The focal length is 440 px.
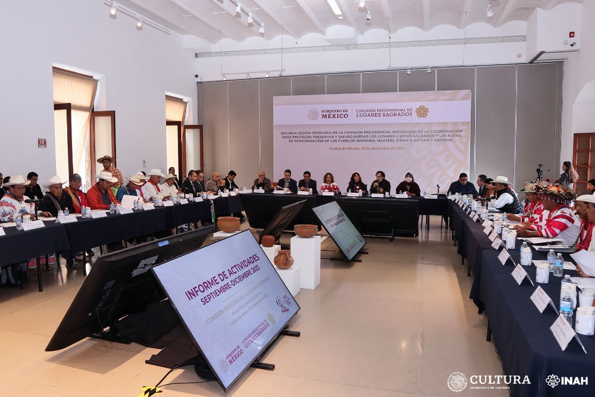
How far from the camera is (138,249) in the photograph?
8.83 feet

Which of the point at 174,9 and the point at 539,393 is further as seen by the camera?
the point at 174,9

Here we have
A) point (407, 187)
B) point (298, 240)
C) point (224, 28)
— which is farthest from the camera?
point (224, 28)

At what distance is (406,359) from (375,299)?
4.15 ft

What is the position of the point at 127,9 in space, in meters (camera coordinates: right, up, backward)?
(-3.30, 3.67, -8.51)

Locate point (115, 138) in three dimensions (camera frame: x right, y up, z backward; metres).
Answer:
(-3.72, 1.22, -8.95)

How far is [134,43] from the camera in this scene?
9.62m

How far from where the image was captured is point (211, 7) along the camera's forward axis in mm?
9094

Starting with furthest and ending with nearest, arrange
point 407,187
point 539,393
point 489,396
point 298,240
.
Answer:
point 407,187 > point 298,240 > point 489,396 > point 539,393

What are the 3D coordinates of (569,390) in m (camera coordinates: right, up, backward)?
(1.00, -0.70, -1.61)

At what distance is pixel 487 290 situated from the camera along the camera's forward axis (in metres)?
3.03

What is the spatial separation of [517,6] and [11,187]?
372 inches

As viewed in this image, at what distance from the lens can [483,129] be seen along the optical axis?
10.4 metres

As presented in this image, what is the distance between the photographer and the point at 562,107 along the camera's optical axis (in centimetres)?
997

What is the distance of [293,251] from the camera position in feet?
14.9

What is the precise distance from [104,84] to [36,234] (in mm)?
5455

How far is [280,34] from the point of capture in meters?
11.2

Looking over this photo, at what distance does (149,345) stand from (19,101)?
5862 millimetres

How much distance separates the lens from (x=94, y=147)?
30.0ft

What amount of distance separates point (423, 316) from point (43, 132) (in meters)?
6.95

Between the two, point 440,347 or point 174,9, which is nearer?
point 440,347

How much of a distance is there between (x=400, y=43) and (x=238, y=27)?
393cm

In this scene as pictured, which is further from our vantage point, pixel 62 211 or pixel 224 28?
pixel 224 28
